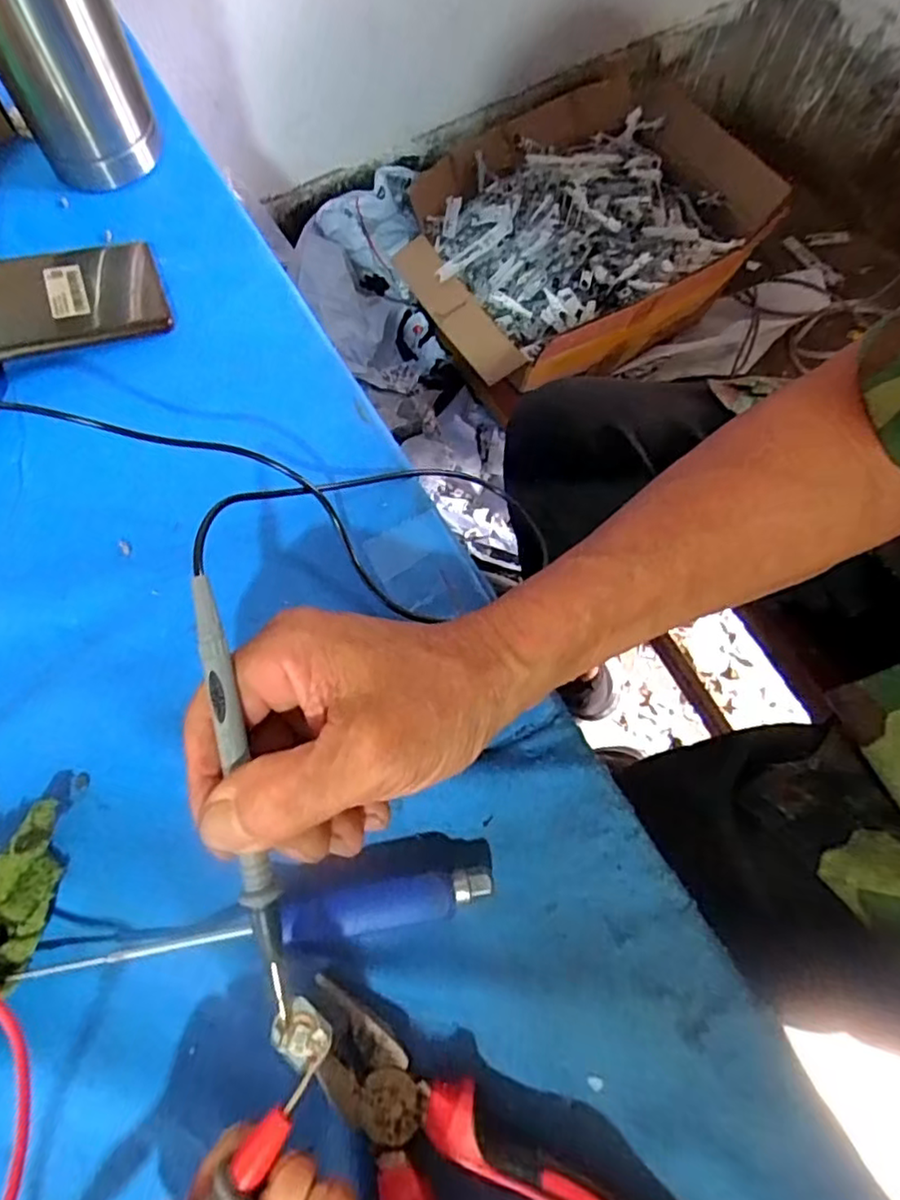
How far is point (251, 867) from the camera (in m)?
0.217
